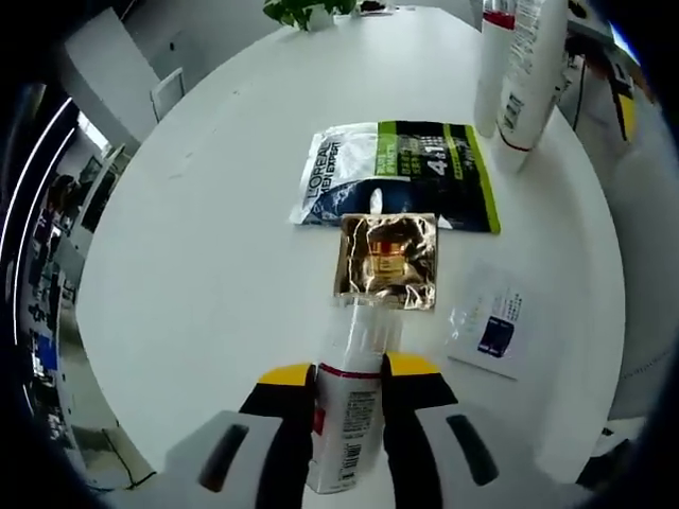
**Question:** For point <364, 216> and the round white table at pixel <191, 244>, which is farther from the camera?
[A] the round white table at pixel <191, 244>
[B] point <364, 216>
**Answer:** [A]

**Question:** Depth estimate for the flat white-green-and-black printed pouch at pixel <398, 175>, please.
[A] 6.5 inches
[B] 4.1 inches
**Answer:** [A]

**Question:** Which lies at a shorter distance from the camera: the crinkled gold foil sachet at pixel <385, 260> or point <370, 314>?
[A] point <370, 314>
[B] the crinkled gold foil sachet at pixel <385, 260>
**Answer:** [A]

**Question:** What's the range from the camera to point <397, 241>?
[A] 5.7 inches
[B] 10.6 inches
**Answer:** [A]

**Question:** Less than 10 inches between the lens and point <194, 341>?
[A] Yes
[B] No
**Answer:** [A]

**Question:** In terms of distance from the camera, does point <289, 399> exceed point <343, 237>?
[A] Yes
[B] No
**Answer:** [B]

